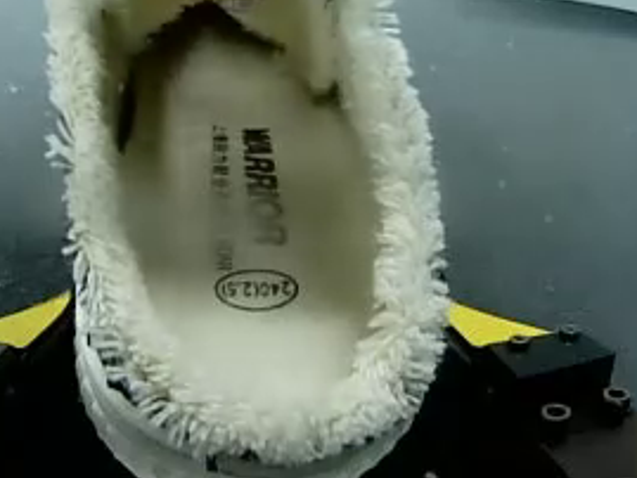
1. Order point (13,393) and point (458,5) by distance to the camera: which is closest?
Point (13,393).
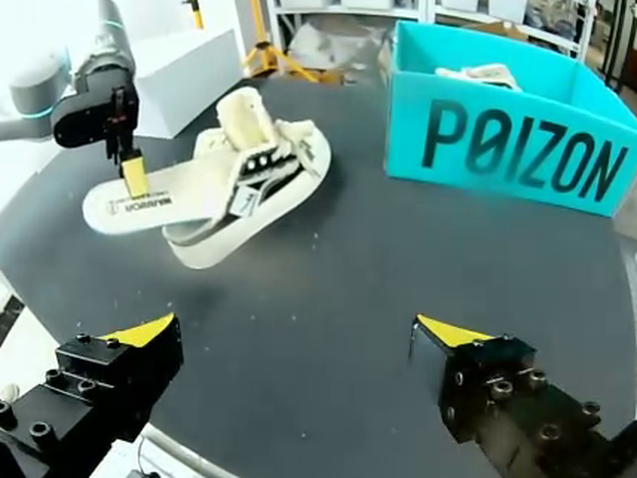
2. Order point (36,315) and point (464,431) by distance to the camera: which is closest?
Point (464,431).
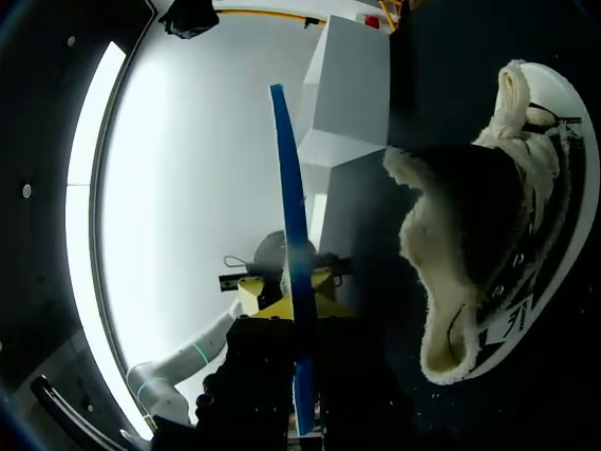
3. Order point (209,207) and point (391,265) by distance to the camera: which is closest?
Point (391,265).
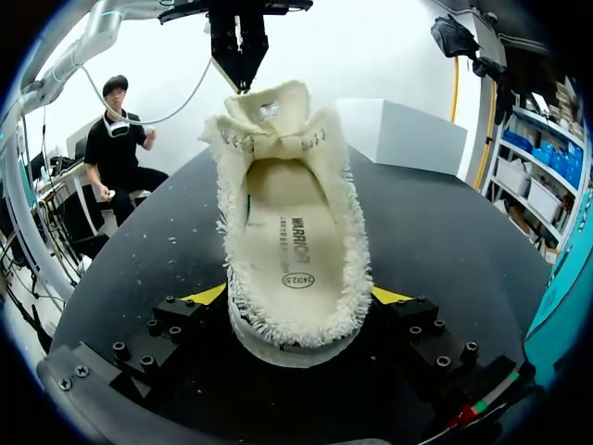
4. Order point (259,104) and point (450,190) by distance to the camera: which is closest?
Point (259,104).
